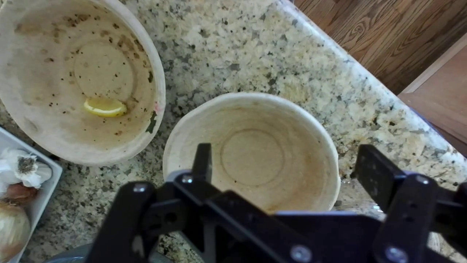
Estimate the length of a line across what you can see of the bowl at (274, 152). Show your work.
True size ≈ 19.2 cm
Edge pixels: (177, 123), (339, 176)
Size in the image = √((339 − 177)² + (176 − 123)²) = 170 px
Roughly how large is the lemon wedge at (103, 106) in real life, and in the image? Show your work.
True size ≈ 5.6 cm
Edge pixels: (84, 105), (126, 109)
Size in the image = √((126 − 84)² + (109 − 105)²) = 42 px
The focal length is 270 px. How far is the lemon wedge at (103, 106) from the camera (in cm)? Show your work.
Distance from the camera = focal length × true size / size in the image = 270 × 5.6 / 42 = 36.0 cm
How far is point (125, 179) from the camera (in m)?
0.416
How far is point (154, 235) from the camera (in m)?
0.113
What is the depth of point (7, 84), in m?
0.322
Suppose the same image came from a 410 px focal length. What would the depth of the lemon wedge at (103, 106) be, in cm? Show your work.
Distance from the camera = focal length × true size / size in the image = 410 × 5.6 / 42 = 54.7 cm
